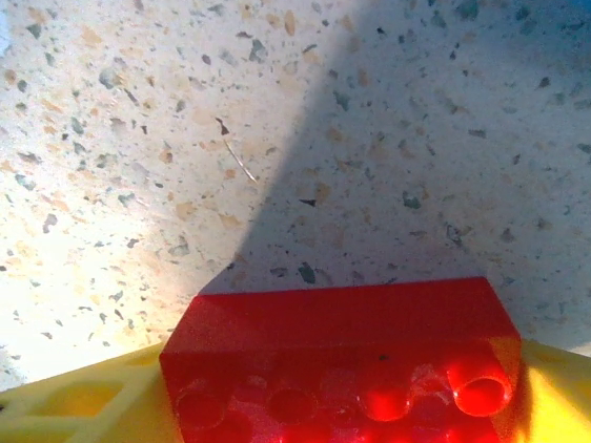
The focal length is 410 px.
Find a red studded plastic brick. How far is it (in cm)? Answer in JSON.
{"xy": [391, 370], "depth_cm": 7.1}
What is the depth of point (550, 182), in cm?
7.9
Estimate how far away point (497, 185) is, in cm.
7.9
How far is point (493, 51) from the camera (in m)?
0.071
